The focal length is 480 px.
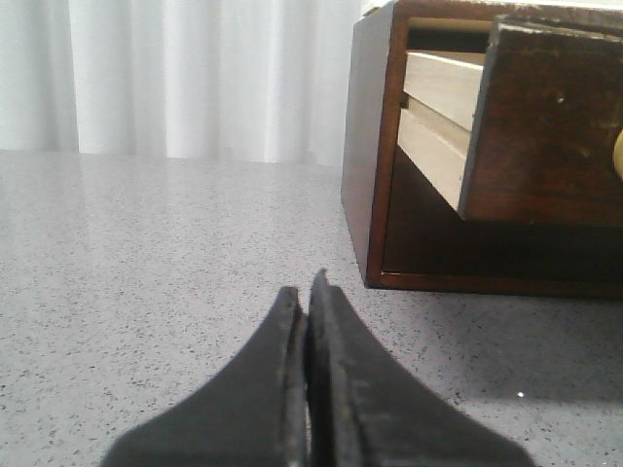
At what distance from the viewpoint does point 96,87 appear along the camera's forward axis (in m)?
0.752

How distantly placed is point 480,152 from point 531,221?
0.126 ft

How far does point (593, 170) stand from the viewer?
193 mm

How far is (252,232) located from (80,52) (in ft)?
1.534

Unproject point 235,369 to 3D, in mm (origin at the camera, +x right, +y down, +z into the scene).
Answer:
(-13, 27, 81)

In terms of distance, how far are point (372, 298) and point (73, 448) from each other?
21.4 cm

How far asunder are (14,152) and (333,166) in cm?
52.8

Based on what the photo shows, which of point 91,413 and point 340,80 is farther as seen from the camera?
point 340,80

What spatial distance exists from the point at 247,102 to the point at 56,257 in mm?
433

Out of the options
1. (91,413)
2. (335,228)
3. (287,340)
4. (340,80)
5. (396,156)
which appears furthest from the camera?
(340,80)

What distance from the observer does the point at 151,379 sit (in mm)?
262

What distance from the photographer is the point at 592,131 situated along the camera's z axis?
18.8 centimetres

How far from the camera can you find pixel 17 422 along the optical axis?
229mm

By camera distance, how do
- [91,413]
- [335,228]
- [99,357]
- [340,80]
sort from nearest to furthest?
[91,413] < [99,357] < [335,228] < [340,80]

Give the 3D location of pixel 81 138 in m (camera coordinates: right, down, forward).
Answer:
(-0.375, -0.119, 0.780)

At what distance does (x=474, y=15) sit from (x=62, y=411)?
32.9cm

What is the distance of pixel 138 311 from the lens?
12.89 inches

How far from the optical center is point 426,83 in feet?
0.897

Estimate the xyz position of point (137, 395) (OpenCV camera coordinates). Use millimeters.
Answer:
(-91, 96, 251)

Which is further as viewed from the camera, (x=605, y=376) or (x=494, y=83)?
(x=605, y=376)

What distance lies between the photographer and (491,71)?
0.590ft

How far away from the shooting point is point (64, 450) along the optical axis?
21.5 cm

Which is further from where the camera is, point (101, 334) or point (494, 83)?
point (101, 334)
